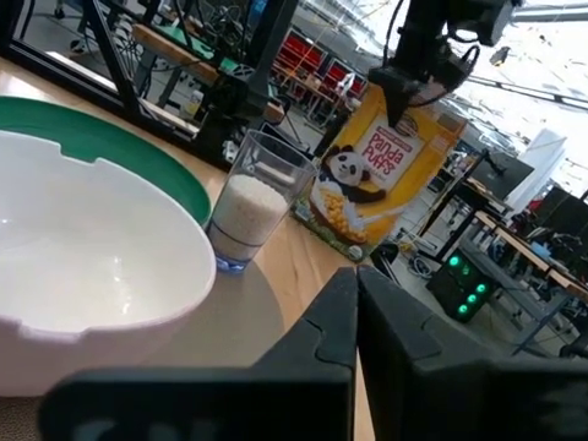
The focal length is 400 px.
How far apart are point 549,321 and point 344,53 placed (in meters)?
3.46

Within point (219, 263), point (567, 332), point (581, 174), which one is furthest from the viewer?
point (581, 174)

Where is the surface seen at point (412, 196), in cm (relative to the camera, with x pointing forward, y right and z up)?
(70.0, 21.3, 4.3)

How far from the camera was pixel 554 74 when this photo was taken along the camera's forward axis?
15.448 feet

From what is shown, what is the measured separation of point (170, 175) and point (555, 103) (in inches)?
218.37

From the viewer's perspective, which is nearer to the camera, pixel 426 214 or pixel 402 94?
pixel 402 94

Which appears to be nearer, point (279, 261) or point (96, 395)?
point (96, 395)

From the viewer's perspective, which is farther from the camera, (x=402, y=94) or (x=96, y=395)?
(x=402, y=94)

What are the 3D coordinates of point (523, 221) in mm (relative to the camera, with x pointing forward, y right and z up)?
(3822, 2293, -6)

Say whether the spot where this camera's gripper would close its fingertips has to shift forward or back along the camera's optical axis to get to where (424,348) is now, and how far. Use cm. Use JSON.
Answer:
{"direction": "back", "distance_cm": 4.8}

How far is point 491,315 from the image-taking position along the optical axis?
386.6 cm

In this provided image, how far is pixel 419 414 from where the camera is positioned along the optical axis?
0.06 m

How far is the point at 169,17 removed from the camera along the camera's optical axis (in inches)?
112.89

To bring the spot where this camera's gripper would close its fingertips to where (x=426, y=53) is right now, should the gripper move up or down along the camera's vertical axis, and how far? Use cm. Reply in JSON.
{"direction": "up", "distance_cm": 25.6}

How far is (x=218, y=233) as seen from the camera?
44.2cm

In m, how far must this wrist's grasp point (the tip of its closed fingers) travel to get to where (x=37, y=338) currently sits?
0.14

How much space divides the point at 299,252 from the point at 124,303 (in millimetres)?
363

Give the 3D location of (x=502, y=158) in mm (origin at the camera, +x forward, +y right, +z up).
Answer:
(3923, 2135, 632)

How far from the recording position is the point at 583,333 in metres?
3.16

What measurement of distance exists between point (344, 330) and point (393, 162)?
25.07 inches

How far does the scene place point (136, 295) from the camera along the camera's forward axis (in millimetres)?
292

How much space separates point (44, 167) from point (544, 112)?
5.73 metres

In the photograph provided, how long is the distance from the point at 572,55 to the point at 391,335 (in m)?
5.88

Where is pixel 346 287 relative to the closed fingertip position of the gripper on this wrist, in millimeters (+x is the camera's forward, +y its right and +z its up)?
(-22, -3, 4)

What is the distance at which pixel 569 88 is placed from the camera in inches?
183.90

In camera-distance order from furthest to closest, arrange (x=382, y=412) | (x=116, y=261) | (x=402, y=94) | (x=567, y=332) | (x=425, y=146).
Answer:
(x=567, y=332) > (x=425, y=146) > (x=402, y=94) > (x=116, y=261) > (x=382, y=412)

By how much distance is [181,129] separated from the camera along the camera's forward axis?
787 millimetres
